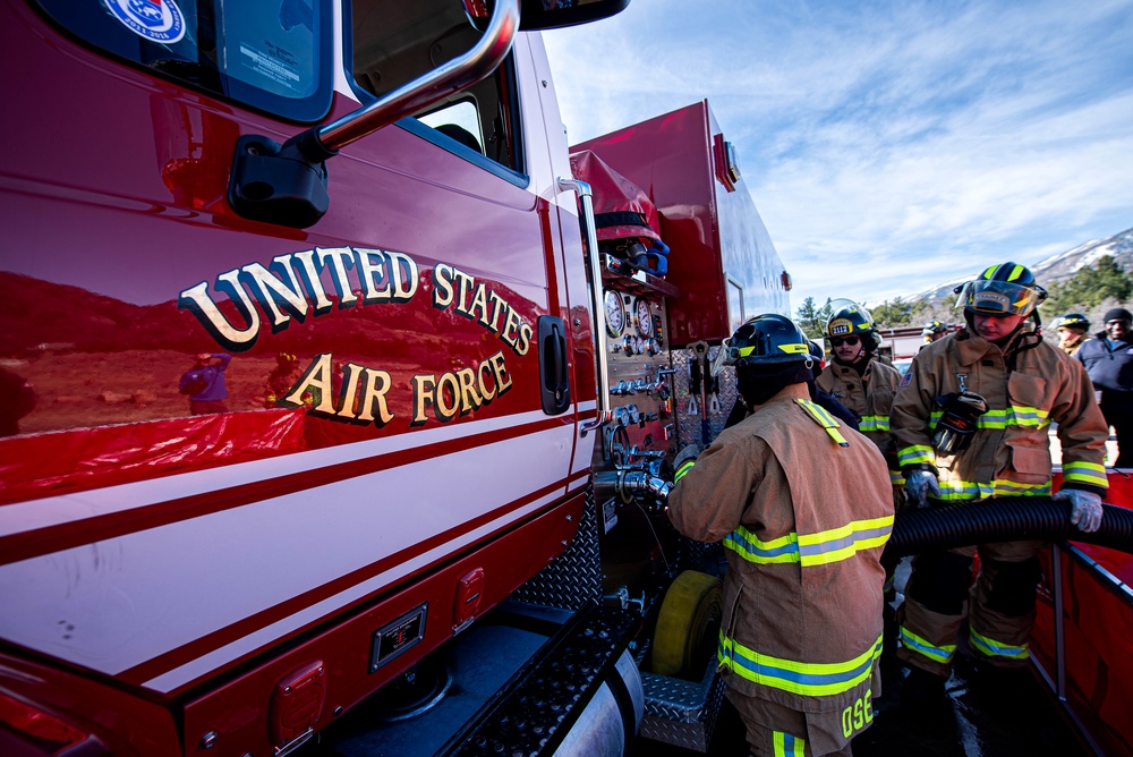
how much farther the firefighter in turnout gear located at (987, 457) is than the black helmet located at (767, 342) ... 778 mm
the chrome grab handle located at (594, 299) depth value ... 2103 mm
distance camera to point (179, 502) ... 1039 mm
